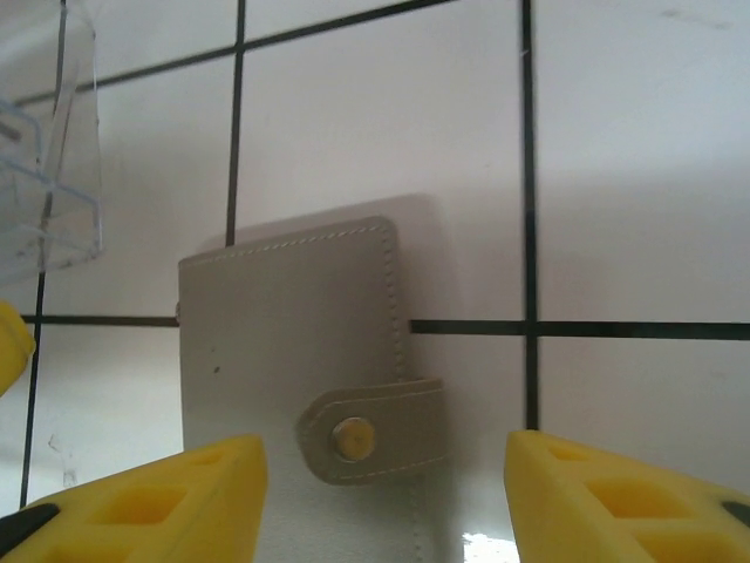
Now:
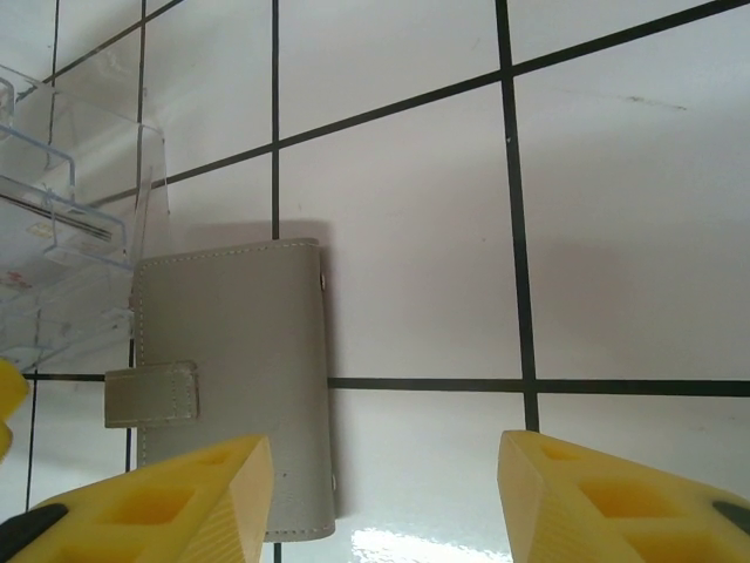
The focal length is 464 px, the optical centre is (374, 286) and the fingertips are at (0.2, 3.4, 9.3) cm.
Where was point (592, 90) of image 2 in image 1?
[623, 1]
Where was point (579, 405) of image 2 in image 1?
[586, 350]
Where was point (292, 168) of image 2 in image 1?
[259, 76]
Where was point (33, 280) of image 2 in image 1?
out of view
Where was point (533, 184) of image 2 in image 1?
[550, 103]
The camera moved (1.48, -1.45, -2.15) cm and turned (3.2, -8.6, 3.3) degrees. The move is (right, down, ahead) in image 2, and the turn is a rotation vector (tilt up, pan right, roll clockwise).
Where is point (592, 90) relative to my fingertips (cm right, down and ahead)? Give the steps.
Same point in image 1: (623, 1)
Lens distortion: small
With the camera's turn undone = (623, 1) rotated by (-3.2, 8.6, -3.3) degrees = (692, -6)
Disparity in x = 692 - 592 = 100 px
Pixels from centre = 692 - 374 = 318 px
Depth = (focal length * move right - pixels from centre * move ahead) / disparity = (464 * 1.48 - 318 * (-2.15)) / 100 = (686.72 - (-683.7)) / 100 = 1370.42 / 100 = 13.7 cm
Right of the camera = (x - centre x) * depth / focal length = (592 - 374) * 13.7 / 464 = 6.4 cm
Down from the camera = (y - centre y) * depth / focal length = (90 - 286) * 13.7 / 464 = -5.8 cm
From the fingertips = (right, down, depth) - fingertips = (6.4, -5.8, 13.7) - (0.2, 3.4, 9.3) = (6.2, -9.2, 4.4) cm
Would closing now pinch that exact spot? no
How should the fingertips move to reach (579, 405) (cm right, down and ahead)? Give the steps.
Same point in image 1: (586, 350)
Lens distortion: small
With the camera's turn undone = (586, 350) rotated by (-3.2, 8.6, -3.3) degrees = (684, 368)
Disparity in x = 684 - 579 = 105 px
Pixels from centre = 684 - 374 = 310 px
Depth = (focal length * move right - pixels from centre * move ahead) / disparity = (464 * 1.48 - 310 * (-2.15)) / 105 = (686.72 - (-666.5)) / 105 = 1353.22 / 105 = 12.9 cm
Right of the camera = (x - centre x) * depth / focal length = (579 - 374) * 12.9 / 464 = 5.7 cm
Down from the camera = (y - centre y) * depth / focal length = (405 - 286) * 12.9 / 464 = 3.3 cm
From the fingertips = (right, down, depth) - fingertips = (5.7, 3.3, 12.9) - (0.2, 3.4, 9.3) = (5.5, -0.1, 3.6) cm
Would closing now pinch that exact spot? no
